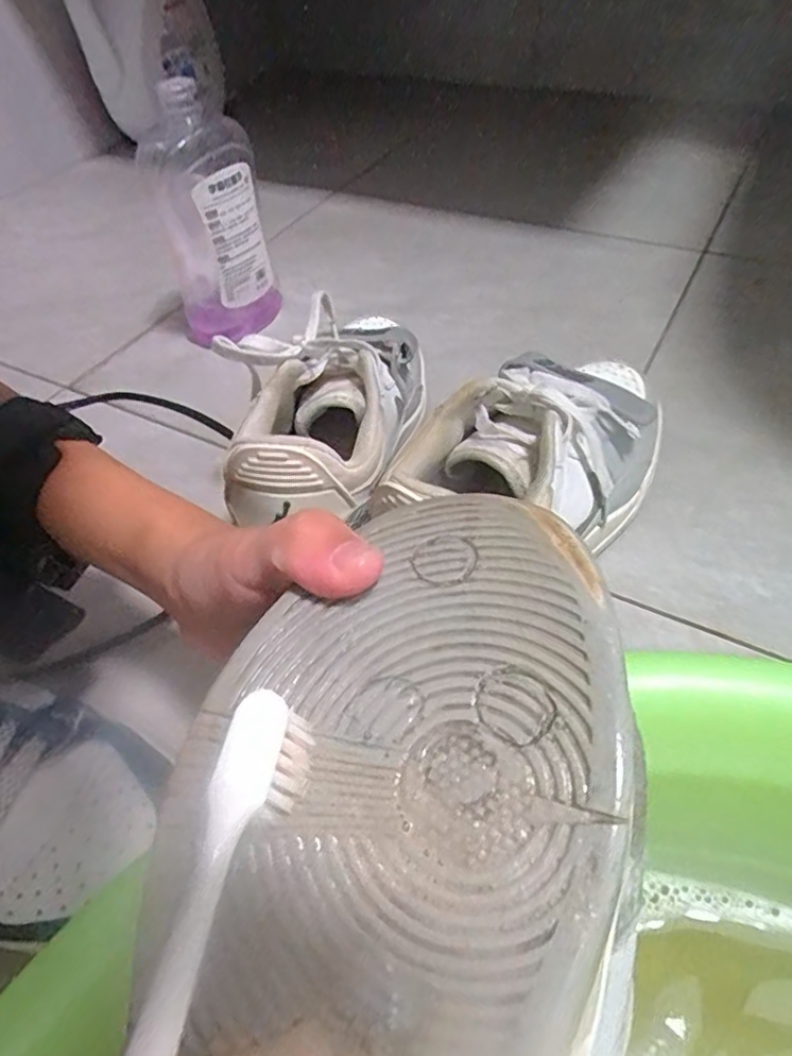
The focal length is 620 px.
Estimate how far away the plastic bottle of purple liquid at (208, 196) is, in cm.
48.6
